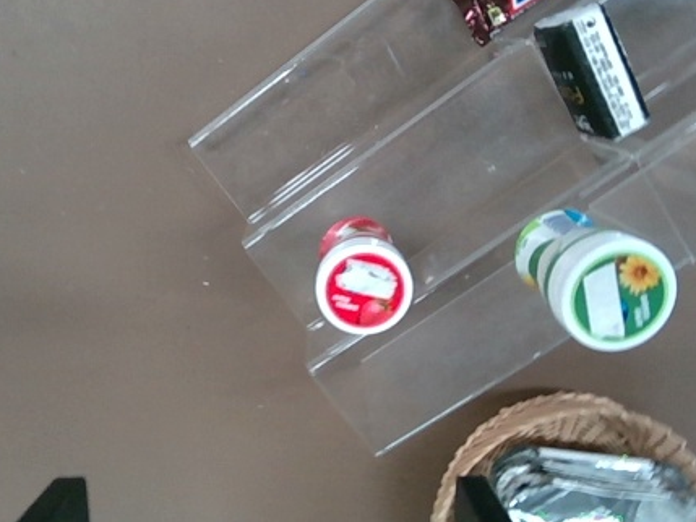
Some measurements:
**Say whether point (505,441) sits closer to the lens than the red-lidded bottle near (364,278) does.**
No.

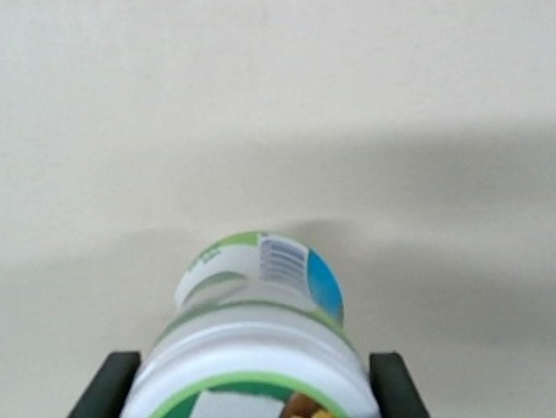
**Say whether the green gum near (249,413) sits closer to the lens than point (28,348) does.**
Yes.

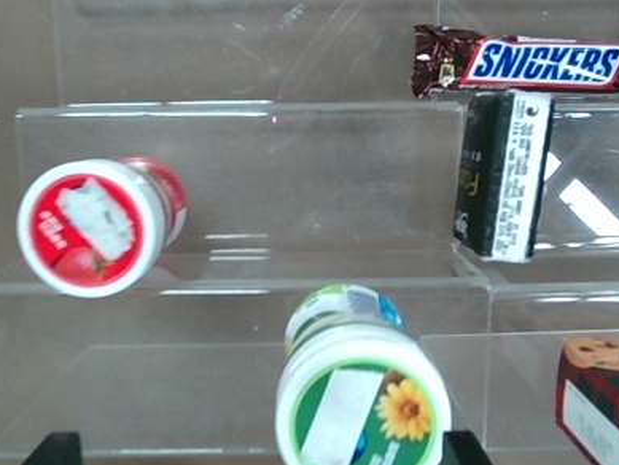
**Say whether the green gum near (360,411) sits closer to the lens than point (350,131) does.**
Yes.

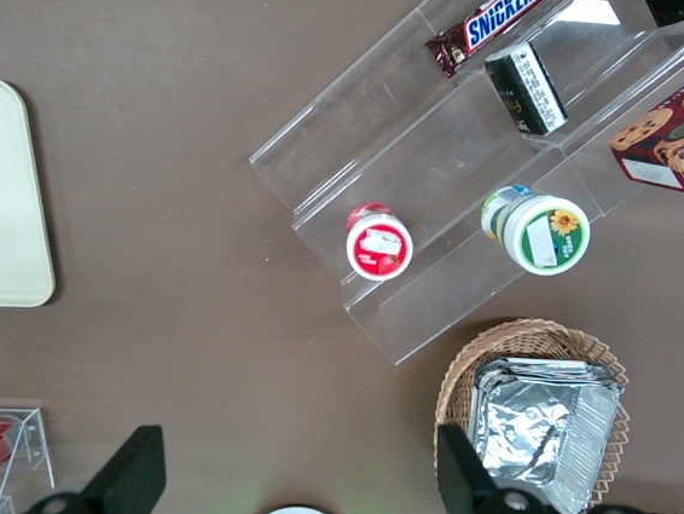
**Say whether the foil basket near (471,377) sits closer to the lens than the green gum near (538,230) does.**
No.

